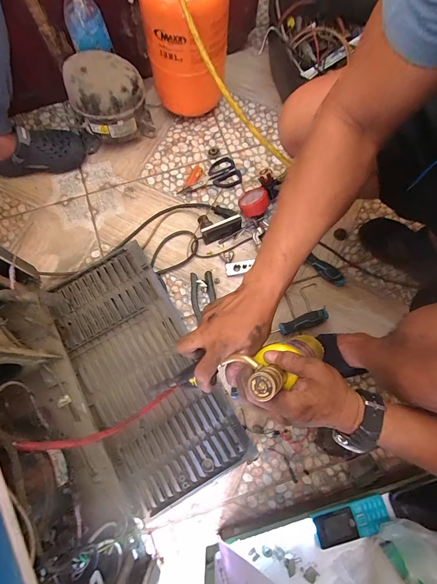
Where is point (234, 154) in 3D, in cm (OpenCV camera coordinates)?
(4.0, -36.8, 78.5)

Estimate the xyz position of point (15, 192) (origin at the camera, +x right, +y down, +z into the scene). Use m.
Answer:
(-0.540, -0.259, 0.734)

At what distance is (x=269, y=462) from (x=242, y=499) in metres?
0.092

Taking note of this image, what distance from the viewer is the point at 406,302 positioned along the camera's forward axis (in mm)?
680

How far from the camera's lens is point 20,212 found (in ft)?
2.361

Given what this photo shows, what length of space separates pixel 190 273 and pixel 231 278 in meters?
0.100

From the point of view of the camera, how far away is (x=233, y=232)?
2.304ft

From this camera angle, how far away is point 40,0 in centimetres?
62.0

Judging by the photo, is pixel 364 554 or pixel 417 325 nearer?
pixel 417 325

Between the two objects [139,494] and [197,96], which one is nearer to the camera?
[139,494]

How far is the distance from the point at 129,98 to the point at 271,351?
669 millimetres

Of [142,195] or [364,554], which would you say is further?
[142,195]

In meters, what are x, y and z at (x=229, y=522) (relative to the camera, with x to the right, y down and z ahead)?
(0.021, 0.470, 0.529)

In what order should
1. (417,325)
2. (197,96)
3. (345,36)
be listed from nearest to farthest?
(417,325) → (197,96) → (345,36)

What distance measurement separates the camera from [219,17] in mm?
613

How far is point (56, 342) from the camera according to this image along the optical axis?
52.9 cm

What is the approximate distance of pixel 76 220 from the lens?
28.13 inches

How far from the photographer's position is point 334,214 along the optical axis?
1.152 feet

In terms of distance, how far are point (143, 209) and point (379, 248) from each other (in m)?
0.579

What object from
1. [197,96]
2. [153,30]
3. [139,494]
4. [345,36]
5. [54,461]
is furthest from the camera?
[345,36]

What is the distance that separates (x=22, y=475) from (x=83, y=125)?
0.739m

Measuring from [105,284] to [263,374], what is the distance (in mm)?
490

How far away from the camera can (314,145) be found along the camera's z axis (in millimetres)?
355
